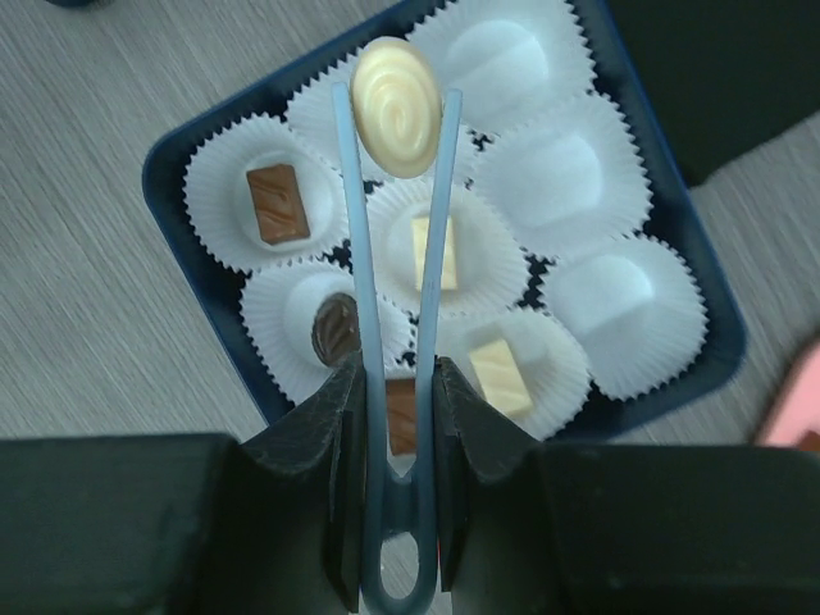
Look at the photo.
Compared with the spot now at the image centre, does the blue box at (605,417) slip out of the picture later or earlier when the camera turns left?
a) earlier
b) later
a
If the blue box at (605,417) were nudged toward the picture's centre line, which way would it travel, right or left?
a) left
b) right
a
